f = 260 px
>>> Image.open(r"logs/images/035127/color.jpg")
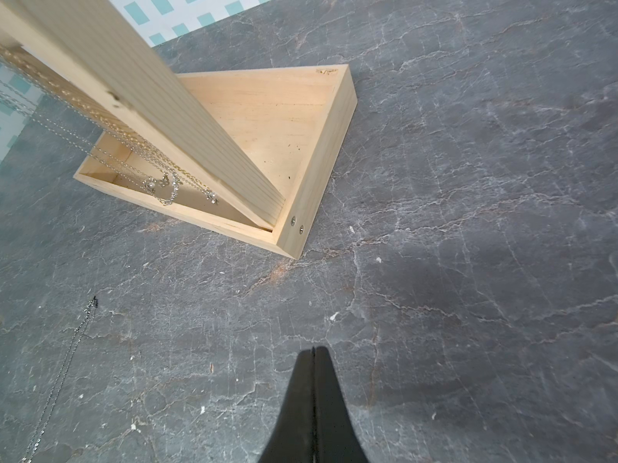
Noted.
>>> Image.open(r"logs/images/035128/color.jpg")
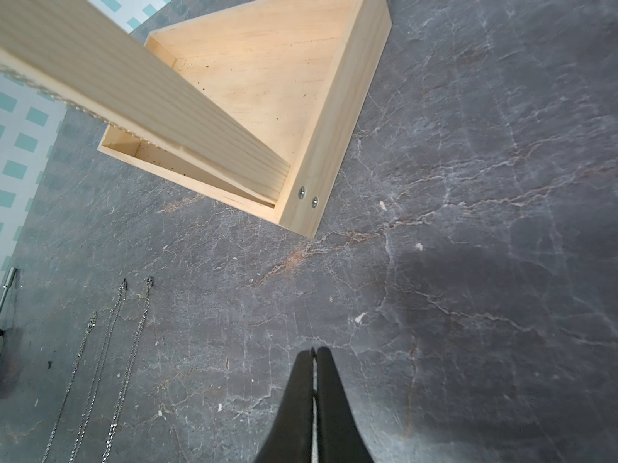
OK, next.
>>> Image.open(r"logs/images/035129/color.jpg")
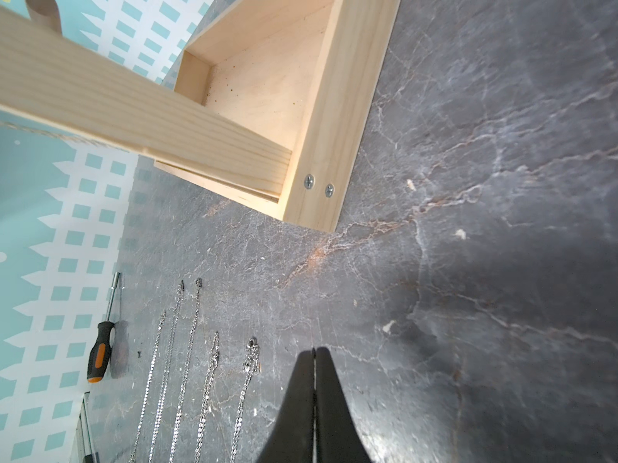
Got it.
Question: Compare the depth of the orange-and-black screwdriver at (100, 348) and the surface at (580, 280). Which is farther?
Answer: the orange-and-black screwdriver at (100, 348)

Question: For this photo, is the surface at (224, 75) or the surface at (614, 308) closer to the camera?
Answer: the surface at (614, 308)

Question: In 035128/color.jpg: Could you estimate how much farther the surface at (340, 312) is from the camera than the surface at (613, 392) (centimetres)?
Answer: 5.8 cm

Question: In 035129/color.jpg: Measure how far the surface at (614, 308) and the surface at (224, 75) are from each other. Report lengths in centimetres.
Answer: 36.2 cm

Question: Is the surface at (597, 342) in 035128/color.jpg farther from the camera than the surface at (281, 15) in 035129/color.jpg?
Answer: nope

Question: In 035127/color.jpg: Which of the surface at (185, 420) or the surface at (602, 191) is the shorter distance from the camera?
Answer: the surface at (602, 191)

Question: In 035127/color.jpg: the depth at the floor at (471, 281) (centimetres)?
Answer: 15.7 cm

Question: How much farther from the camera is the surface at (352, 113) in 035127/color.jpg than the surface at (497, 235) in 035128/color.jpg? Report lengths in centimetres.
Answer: 11.6 cm

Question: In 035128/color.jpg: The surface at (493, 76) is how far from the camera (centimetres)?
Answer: 13.5 cm

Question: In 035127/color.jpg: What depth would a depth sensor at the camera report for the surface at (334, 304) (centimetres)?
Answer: 18.3 cm

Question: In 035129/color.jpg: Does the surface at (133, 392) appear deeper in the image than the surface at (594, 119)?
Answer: yep

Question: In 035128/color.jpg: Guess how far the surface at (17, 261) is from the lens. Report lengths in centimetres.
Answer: 49.7 cm

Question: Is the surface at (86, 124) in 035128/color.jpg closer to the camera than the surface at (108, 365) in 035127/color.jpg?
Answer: nope

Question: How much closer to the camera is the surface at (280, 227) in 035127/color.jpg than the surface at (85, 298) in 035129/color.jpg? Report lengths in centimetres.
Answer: 45.8 cm

